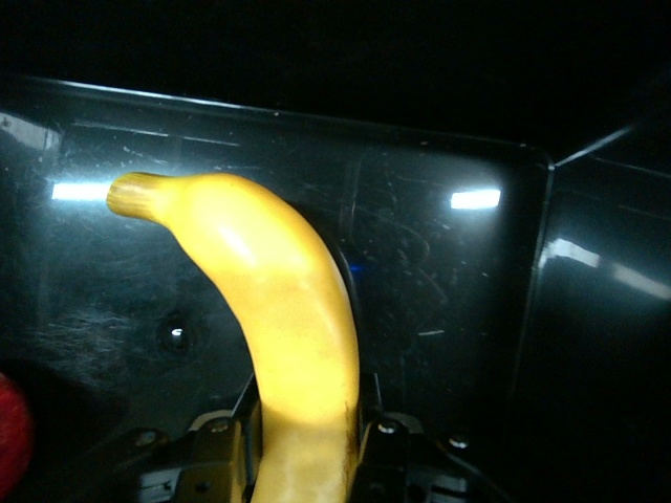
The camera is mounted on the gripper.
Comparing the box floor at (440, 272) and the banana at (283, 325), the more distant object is the box floor.
